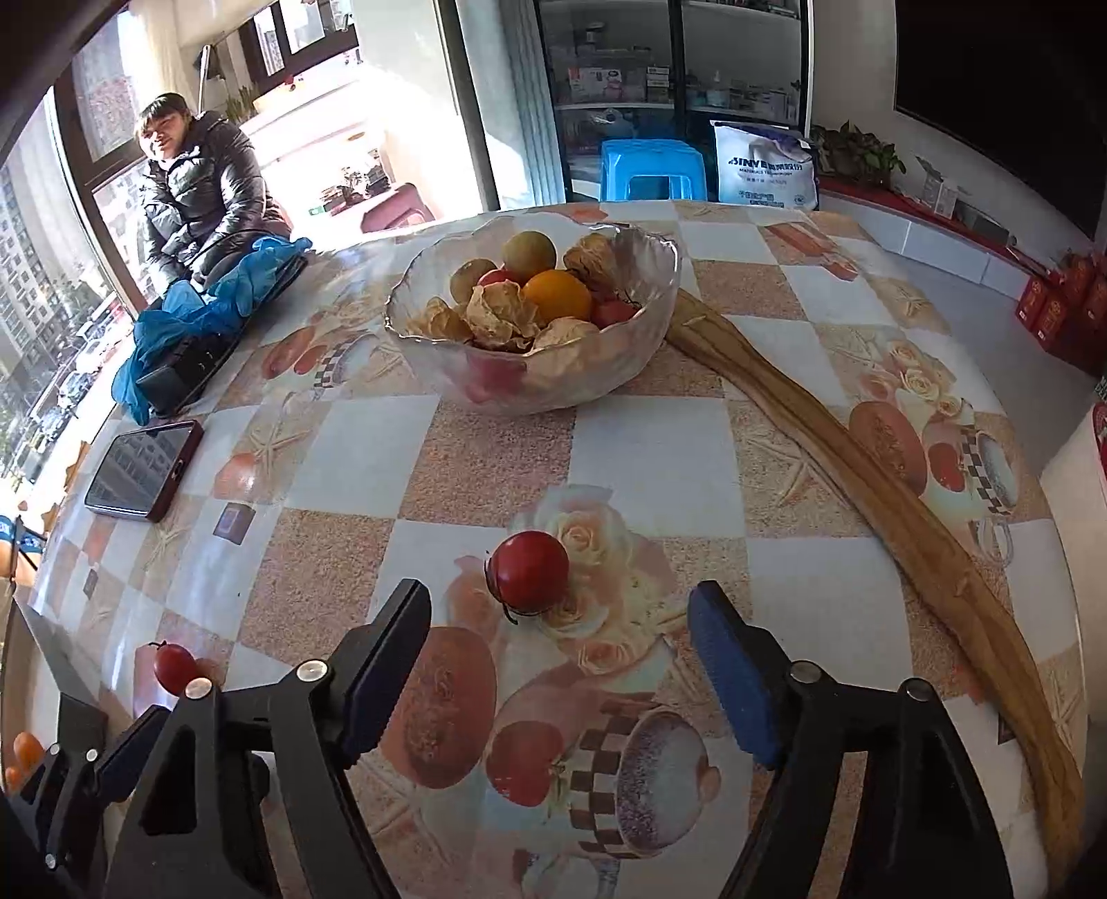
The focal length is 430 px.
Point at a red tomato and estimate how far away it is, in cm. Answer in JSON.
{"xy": [528, 566], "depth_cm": 11.7}
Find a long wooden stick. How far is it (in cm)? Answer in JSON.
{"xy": [720, 341], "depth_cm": 17.9}
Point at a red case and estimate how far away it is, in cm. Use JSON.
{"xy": [190, 445], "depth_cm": 19.5}
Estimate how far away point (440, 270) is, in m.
0.186
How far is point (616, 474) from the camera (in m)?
0.153
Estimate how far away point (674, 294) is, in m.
0.146
